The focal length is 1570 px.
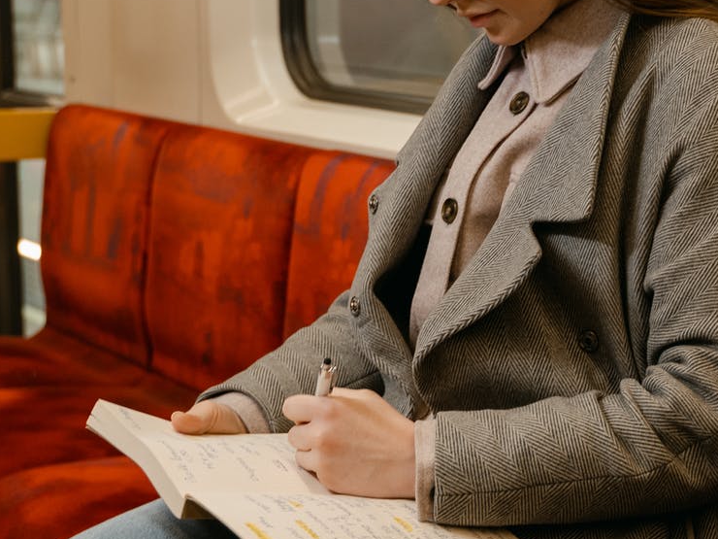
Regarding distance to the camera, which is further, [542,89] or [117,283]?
[117,283]

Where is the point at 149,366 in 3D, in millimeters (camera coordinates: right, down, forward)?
(-412, 190, 3202)

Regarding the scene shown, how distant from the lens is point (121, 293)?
3255 mm

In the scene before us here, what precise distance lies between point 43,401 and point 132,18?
110cm

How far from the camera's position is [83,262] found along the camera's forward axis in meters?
3.41

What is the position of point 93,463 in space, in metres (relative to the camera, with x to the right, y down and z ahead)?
(-0.41, 0.30, 2.51)

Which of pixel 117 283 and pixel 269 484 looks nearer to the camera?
pixel 269 484

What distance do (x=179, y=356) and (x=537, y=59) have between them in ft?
4.91

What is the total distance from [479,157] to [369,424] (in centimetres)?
35

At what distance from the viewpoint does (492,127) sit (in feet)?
5.89

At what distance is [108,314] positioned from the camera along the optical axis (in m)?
3.32

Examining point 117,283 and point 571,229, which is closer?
point 571,229

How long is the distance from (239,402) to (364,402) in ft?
1.19

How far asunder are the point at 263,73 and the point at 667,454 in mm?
1993

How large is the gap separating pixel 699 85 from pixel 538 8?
9.6 inches

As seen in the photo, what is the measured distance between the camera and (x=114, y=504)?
91.4 inches

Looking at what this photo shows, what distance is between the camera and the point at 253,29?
3320 millimetres

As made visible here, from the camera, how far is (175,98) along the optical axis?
3.53 meters

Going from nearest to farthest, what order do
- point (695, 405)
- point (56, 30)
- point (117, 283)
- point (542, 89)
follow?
point (695, 405), point (542, 89), point (117, 283), point (56, 30)

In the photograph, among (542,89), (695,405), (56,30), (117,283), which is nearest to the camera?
(695,405)

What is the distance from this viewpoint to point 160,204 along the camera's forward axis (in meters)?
3.15

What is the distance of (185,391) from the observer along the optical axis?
3.04 metres

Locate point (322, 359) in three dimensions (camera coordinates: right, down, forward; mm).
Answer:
(-44, 112, 1985)
